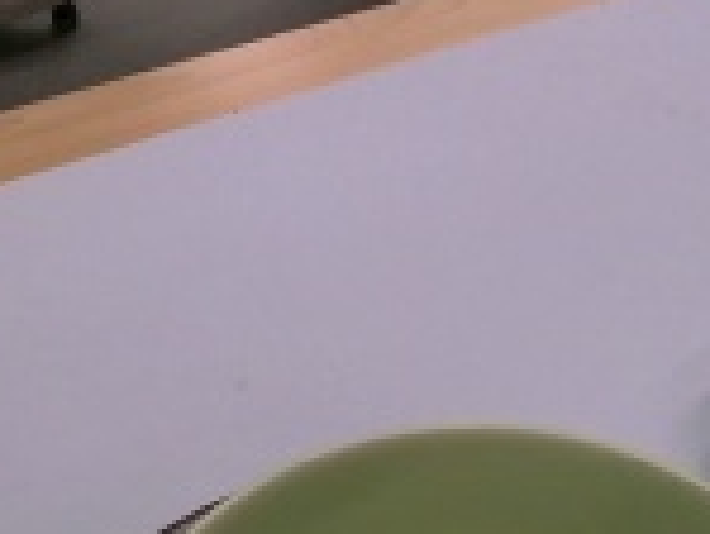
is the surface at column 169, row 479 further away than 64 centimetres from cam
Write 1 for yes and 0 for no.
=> 0
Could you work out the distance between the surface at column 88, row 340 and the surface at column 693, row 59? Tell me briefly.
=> Best guess: 29.3 centimetres.
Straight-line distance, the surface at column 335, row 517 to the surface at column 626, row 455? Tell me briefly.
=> Straight line: 5.2 centimetres.
